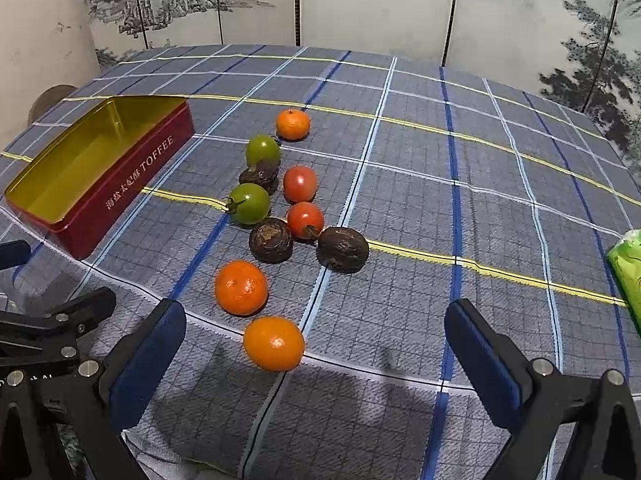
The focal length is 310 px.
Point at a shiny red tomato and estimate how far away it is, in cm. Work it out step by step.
Location: (298, 181)
Edges: (283, 184), (317, 184)
Size in pixels = 317 - 283 = 34 px
Actual size ~ 3.0 cm
Depth = focal length * actual size / size in pixels = 310 * 3.0 / 34 = 27.4 cm
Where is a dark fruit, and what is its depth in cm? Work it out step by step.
Location: (343, 251)
Edges: (317, 246), (368, 253)
Size in pixels = sqrt((368 - 317)**2 + (253 - 246)**2) = 51 px
Actual size ~ 3.9 cm
Depth = focal length * actual size / size in pixels = 310 * 3.9 / 51 = 23.7 cm
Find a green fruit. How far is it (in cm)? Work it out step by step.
Location: (248, 201)
Edges: (226, 203), (270, 203)
Size in pixels = 270 - 226 = 44 px
Actual size ~ 3.7 cm
Depth = focal length * actual size / size in pixels = 310 * 3.7 / 44 = 26.1 cm
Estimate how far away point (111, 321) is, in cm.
19.0
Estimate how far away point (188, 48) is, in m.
0.701
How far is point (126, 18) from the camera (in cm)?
118.0
